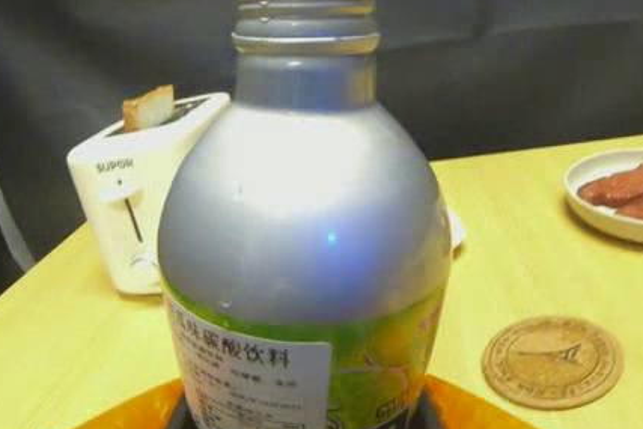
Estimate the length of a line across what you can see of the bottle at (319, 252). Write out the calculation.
Real size ≈ 5.8 cm
Edge pixels: (162, 219), (448, 279)
Size in the image = sqrt((448 - 162)^2 + (279 - 219)^2) = 292 px
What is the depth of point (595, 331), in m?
0.271
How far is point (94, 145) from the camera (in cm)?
38.0
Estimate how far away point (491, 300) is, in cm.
34.3
